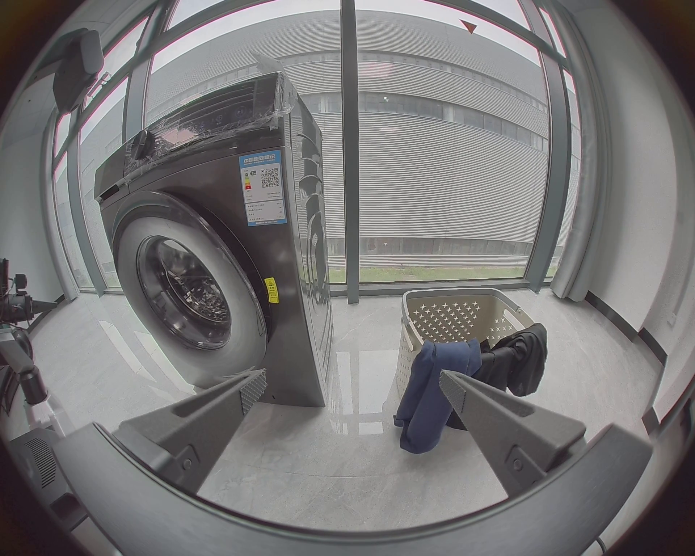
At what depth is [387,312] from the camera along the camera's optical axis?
104.3 centimetres

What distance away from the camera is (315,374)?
1.504 feet

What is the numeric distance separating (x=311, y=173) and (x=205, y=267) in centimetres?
30.3

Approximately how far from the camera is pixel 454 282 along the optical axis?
48.70 inches

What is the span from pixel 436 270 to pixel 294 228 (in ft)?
3.80

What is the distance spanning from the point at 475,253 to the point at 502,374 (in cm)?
104.4

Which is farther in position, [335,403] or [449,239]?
[449,239]

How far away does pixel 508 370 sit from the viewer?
35.1cm

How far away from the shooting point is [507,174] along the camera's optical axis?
904 millimetres

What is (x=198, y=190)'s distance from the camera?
0.810 feet

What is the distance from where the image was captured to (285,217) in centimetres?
27.4

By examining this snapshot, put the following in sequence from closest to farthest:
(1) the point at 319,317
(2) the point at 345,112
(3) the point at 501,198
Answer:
(1) the point at 319,317, (2) the point at 345,112, (3) the point at 501,198

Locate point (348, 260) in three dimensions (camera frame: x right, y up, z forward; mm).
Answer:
(4, 94, 995)

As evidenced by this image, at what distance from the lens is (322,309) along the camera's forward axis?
1.809 feet

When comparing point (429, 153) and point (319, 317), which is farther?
point (429, 153)

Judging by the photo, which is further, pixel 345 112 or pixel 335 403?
pixel 345 112

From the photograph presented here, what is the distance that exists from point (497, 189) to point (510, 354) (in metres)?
1.13

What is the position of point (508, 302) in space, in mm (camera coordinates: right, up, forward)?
(527, -81, 504)

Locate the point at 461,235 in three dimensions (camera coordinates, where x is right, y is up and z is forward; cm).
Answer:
(74.0, 27.5, 110.6)

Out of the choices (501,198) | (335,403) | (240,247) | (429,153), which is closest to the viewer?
(240,247)

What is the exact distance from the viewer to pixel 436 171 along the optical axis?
92.7cm

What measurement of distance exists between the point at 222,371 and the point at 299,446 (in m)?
0.33

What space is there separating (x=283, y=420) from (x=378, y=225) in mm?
1039
